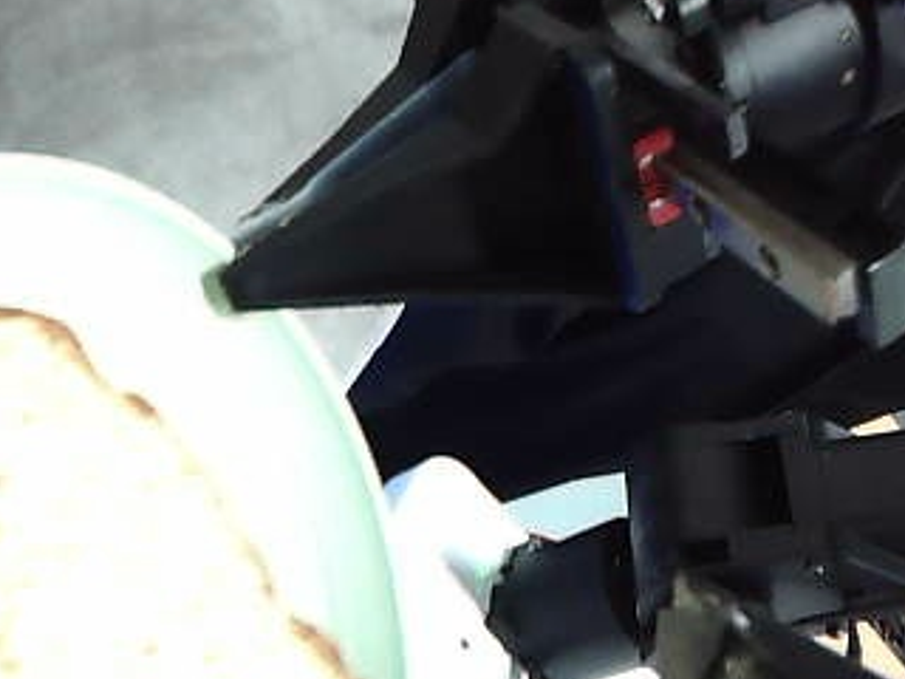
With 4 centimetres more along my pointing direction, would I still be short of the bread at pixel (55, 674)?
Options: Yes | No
Yes

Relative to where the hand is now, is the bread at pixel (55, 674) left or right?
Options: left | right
left

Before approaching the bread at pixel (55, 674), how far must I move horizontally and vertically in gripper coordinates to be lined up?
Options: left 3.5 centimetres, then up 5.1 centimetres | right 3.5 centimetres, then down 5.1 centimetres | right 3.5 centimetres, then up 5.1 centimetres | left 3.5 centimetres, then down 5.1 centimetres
left 3.5 centimetres, then down 5.1 centimetres

